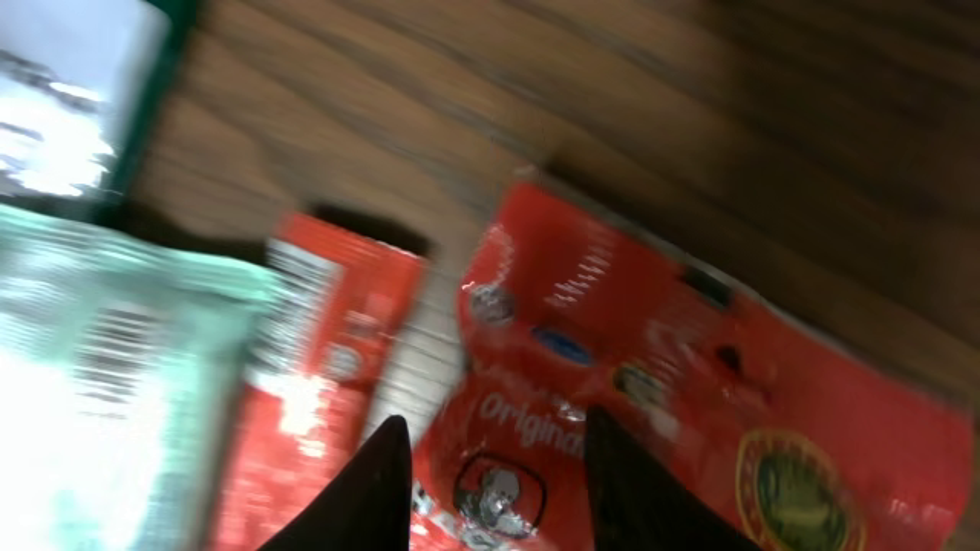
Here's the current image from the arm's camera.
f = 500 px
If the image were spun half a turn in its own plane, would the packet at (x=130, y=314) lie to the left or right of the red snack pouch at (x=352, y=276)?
right

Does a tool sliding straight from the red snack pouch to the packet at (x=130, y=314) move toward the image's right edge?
no

